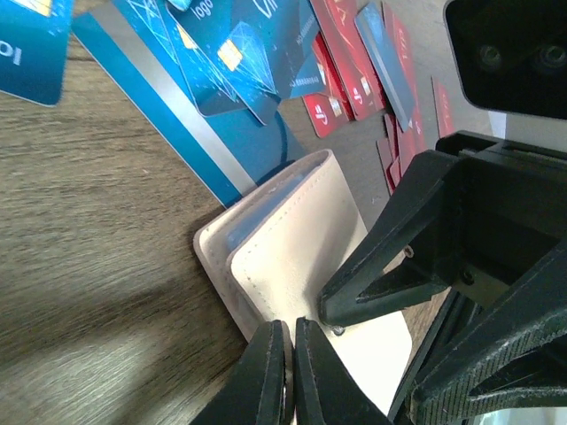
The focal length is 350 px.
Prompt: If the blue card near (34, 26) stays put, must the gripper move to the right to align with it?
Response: no

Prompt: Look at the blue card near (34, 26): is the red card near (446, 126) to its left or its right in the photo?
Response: right

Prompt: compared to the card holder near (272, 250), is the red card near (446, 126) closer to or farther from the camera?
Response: farther

